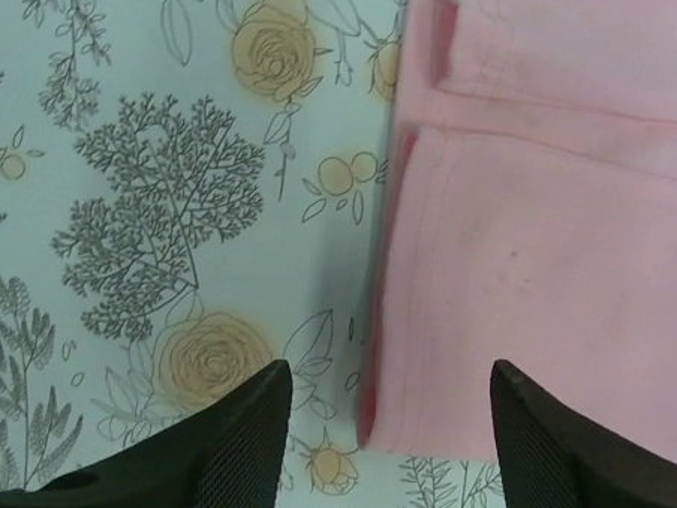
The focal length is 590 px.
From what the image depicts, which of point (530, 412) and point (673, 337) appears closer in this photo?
point (530, 412)

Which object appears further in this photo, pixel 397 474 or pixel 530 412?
pixel 397 474

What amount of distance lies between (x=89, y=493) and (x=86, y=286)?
0.145 metres

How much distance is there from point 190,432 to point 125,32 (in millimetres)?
143

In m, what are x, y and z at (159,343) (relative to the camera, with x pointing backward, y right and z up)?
(-0.205, -0.061, -0.031)

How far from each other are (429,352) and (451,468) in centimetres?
4.6

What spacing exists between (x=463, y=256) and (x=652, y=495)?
14.2cm

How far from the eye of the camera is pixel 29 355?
0.205 m

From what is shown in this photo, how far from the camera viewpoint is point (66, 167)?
19.8 centimetres

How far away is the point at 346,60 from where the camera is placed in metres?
0.195

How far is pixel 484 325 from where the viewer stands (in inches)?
8.08

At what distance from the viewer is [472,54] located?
0.195 m

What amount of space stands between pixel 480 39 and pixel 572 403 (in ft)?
0.436

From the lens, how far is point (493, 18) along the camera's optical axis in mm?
193

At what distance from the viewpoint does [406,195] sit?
197mm

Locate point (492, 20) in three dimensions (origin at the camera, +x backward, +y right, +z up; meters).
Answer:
(-0.193, 0.050, 0.076)

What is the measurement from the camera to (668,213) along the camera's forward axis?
0.201 meters

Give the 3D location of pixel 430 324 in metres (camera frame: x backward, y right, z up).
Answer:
(-0.205, 0.033, -0.025)

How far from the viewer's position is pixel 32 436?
0.208m

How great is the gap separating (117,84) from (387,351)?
12.3 centimetres
